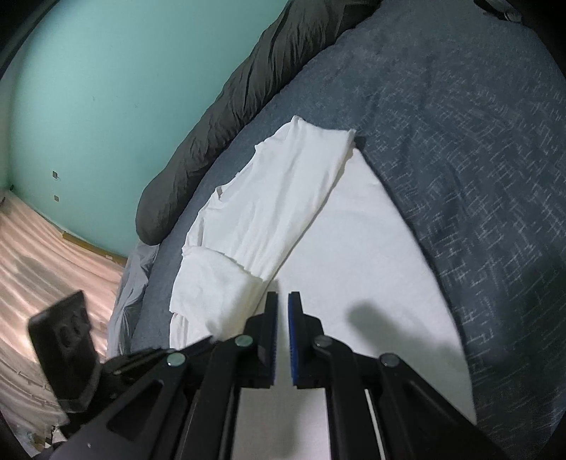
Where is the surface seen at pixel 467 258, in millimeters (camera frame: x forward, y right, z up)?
(99, 116, -10)

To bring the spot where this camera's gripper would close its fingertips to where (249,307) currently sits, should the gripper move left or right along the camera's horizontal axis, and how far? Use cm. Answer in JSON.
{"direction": "left", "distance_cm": 3.8}

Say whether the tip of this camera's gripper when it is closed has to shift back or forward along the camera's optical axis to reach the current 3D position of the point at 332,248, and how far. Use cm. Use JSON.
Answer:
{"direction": "forward", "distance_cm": 5.6}

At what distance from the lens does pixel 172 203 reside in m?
0.92

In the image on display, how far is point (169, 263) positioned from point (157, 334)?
0.29m

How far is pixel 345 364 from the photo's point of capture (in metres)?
0.06

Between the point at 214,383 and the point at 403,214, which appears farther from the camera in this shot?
the point at 403,214

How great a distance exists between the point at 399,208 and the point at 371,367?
129 mm

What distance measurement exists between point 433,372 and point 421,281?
5.7 cm

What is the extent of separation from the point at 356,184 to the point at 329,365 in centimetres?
16.6

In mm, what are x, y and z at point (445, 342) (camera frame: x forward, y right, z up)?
(86, 90, -55)

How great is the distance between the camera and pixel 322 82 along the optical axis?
39.9 cm

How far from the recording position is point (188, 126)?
925mm

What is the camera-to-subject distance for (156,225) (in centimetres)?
100.8

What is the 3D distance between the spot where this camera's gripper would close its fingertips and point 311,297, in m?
0.06

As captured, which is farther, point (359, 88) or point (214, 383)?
point (359, 88)

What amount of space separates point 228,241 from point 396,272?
292 mm

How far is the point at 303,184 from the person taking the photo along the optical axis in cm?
25.0

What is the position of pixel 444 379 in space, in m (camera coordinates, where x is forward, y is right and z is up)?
(0.076, 0.090, -0.076)

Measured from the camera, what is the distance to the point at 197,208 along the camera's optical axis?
0.74m

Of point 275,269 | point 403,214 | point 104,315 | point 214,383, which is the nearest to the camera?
point 214,383

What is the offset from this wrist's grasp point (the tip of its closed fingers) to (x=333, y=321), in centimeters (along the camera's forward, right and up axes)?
(2.4, 3.7, -2.3)

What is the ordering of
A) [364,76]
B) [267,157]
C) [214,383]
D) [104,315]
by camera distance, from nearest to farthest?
[214,383] → [364,76] → [267,157] → [104,315]

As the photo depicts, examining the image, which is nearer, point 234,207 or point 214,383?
point 214,383

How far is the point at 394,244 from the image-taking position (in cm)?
13.7

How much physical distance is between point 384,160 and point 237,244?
0.24 metres

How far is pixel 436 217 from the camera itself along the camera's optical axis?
0.12m
